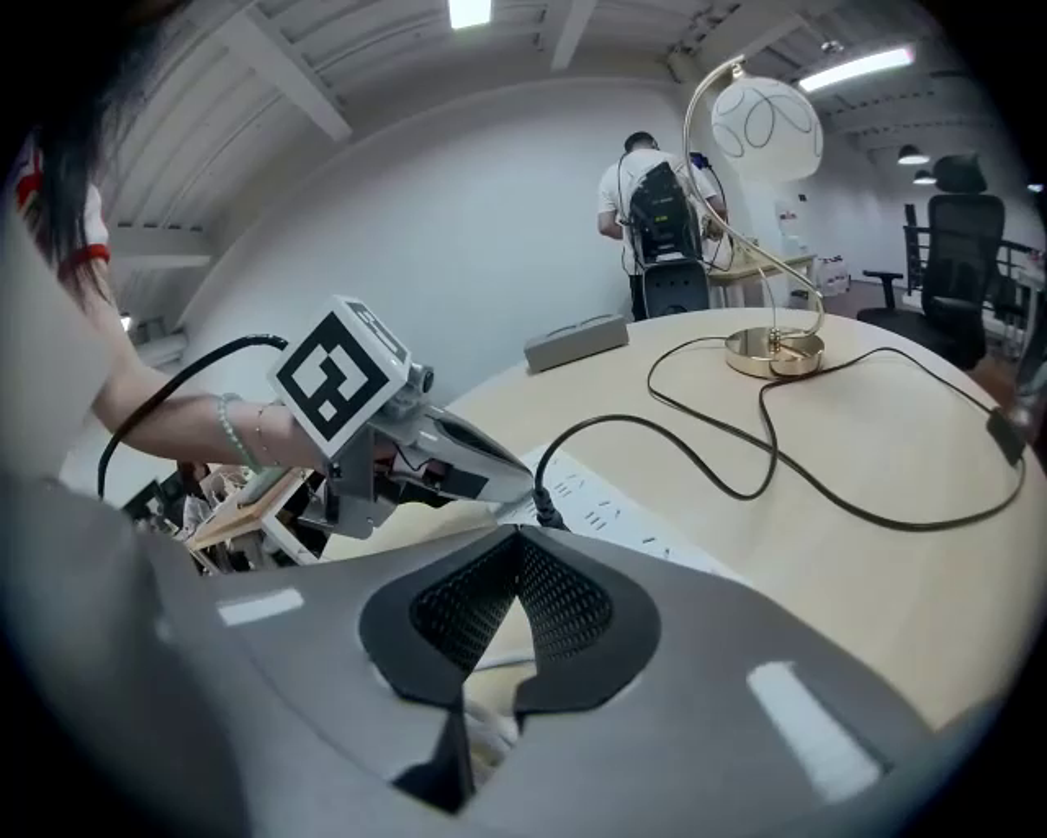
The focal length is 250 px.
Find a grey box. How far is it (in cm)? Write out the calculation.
Location: (601, 333)
Endpoints: (527, 358), (625, 326)
Apparent span = sqrt((625 - 527)**2 + (358 - 326)**2) = 103 px
True span ~ 22.2 cm
Distance = focal length * true span / apparent span = 250 * 22.2 / 103 = 53.9 cm
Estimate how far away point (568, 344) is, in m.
0.51
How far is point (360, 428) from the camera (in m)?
0.12
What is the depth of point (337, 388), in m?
0.11
